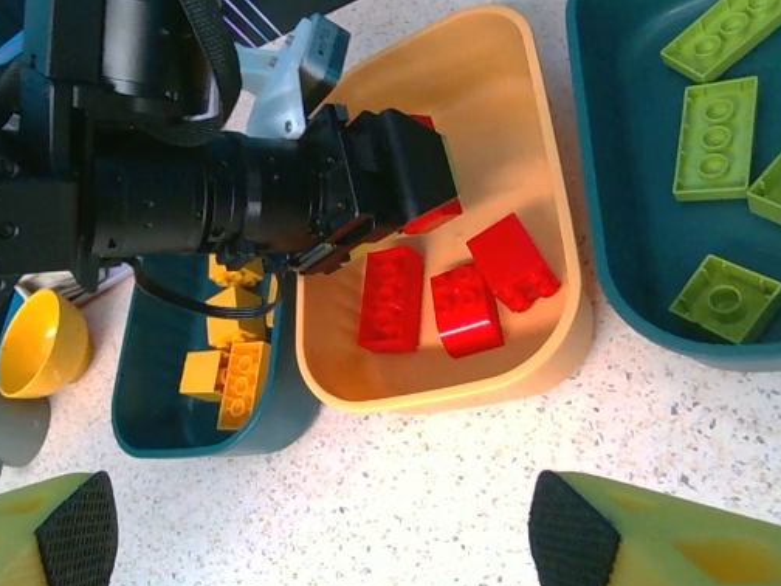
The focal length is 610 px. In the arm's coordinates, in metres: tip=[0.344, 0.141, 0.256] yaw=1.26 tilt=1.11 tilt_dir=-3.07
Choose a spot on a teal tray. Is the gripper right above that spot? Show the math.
Teal tray: at (620, 194)
Where the gripper would land: (664, 580)
Gap right in the picture ≈ 0.033 m (measured in the arm's xy plane; from this camera angle, the point appears left of the landing spot)
Gap up in the picture ≈ 0.172 m
Picture right, in the arm's axes = (cos(yaw), sin(yaw)) = (cos(1.26), sin(1.26)) = (0.306, 0.952)
Picture up, in the arm's axes = (-sin(yaw), cos(yaw)) = (-0.952, 0.306)
Move = gap right × picture right + gap up × picture up = 0.033 × (0.306, 0.952) + 0.172 × (-0.952, 0.306) = (-0.154, 0.084) m
Target = tip + move = (0.344, 0.141) + (-0.154, 0.084) = (0.190, 0.225) m
Distance to move = √((-0.154)² + 0.084²) = 0.175 m
Lined up (within 0.02 m)? 0.175 ≥ 0.02, so no
